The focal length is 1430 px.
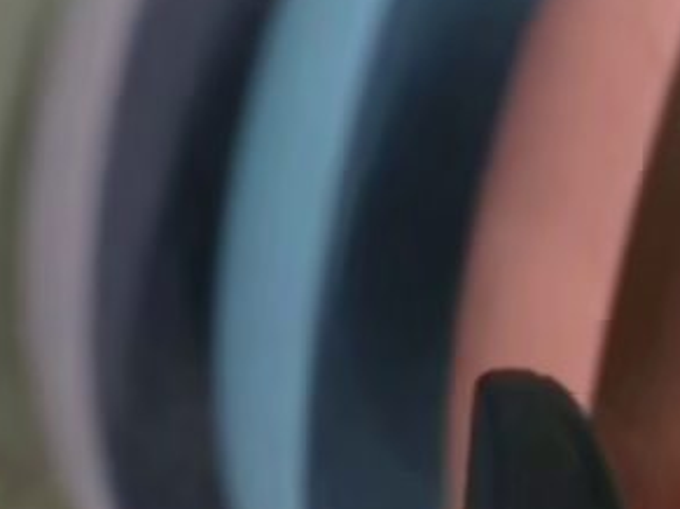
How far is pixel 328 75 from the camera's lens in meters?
0.191

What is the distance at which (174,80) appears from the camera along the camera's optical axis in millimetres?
220

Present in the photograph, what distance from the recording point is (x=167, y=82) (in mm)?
219

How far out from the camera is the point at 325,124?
0.625ft

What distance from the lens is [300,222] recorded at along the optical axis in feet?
0.640

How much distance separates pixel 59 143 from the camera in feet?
0.697

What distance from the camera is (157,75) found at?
0.217 meters

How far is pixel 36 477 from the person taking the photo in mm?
265

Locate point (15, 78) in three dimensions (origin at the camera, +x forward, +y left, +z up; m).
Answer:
(0.242, 0.056, 0.030)

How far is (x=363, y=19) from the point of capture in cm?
18.8
